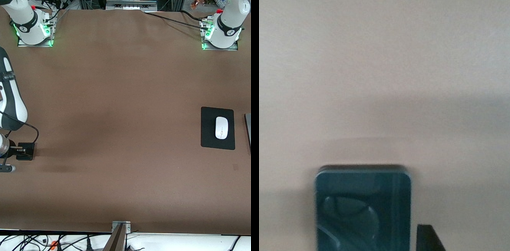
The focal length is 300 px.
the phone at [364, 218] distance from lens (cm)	23.0
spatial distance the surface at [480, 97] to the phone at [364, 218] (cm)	12.9
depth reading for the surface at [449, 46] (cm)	22.9
